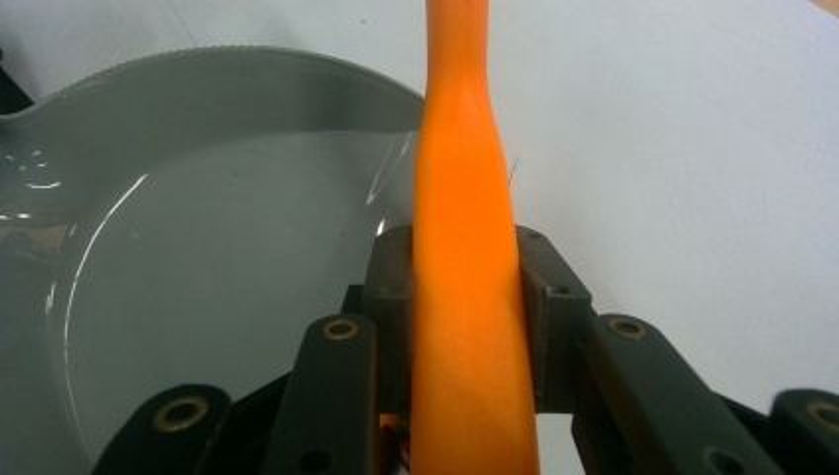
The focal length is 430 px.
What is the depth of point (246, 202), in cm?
17.2
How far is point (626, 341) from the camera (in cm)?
6.8
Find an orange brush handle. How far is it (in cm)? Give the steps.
Position in the image: (466, 228)
Edges: (412, 237), (515, 237)
Apparent size = 515 − 412 = 103 px
Physical size ≈ 2.2 cm
Depth = focal length × physical size / apparent size = 430 × 2.2 / 103 = 9.2 cm
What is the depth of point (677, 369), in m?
0.061
